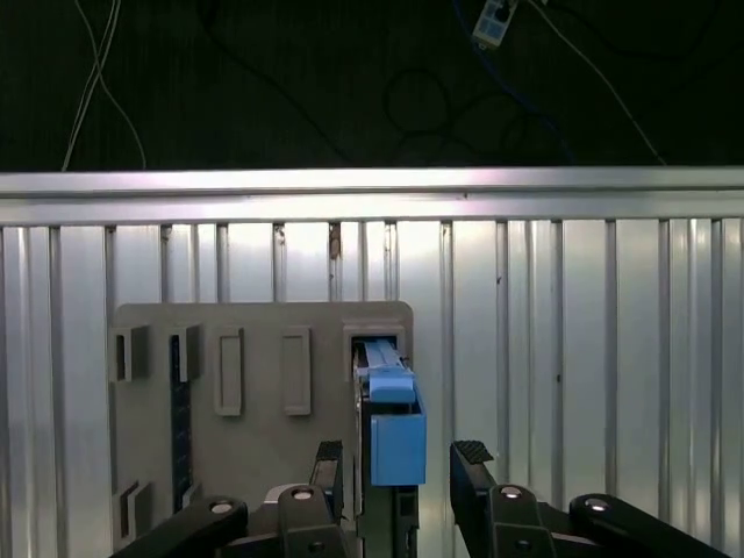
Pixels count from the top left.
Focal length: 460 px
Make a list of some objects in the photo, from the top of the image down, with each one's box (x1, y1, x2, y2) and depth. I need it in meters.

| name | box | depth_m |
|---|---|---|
| black cable | [546, 0, 722, 63] | 1.165 |
| white cable | [63, 0, 121, 172] | 1.152 |
| black cable | [382, 67, 541, 165] | 1.159 |
| gray plastic panel | [109, 302, 413, 548] | 0.319 |
| blue plastic connector | [358, 339, 427, 486] | 0.170 |

